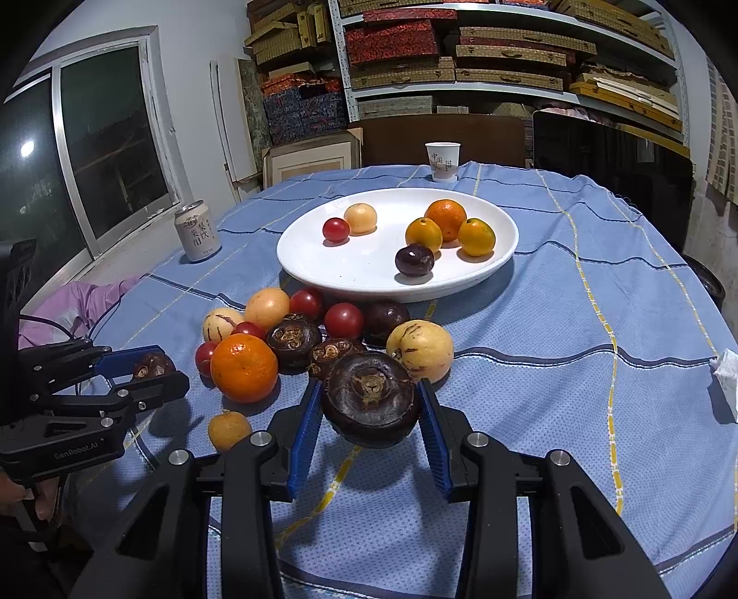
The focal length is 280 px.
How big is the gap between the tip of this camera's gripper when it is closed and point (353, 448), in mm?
42

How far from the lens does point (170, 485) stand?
5.1 centimetres

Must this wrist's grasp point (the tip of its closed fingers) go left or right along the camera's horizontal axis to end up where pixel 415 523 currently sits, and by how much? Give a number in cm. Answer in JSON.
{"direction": "right", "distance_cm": 2.0}

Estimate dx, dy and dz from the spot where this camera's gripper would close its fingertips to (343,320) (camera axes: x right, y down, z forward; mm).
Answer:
(-20, -32, 73)

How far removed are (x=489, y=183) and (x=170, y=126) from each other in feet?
4.844

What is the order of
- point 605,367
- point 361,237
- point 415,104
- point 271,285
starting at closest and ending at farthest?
point 605,367 < point 271,285 < point 361,237 < point 415,104

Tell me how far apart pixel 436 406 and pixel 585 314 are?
18.9 cm

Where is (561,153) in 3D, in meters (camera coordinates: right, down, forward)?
(0.851, -0.722, 0.908)

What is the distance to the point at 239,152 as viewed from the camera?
1.359m

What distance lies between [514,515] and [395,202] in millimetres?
394

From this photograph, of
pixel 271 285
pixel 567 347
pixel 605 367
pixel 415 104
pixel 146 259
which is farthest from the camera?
pixel 415 104

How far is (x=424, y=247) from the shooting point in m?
0.244

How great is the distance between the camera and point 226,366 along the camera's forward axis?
15.6 centimetres

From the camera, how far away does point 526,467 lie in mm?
68

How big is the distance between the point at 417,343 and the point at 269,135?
6.297 feet

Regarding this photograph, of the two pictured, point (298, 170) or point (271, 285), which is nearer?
point (271, 285)

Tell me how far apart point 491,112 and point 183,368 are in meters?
1.565

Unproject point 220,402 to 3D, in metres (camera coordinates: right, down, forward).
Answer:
(-0.110, 0.065, 0.179)

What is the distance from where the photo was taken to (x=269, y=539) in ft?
0.151

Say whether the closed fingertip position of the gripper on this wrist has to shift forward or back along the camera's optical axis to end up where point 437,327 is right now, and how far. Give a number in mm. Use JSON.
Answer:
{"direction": "forward", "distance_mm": 34}

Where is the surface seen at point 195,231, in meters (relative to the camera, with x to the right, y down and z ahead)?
(-0.271, -0.128, 0.366)

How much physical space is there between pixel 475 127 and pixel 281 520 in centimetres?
148.0

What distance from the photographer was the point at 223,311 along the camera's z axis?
0.708 ft

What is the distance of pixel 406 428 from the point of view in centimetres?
10.3

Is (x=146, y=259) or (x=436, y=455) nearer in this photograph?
(x=436, y=455)

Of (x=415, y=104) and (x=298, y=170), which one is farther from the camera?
(x=298, y=170)

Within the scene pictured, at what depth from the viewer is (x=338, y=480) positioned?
0.130 m
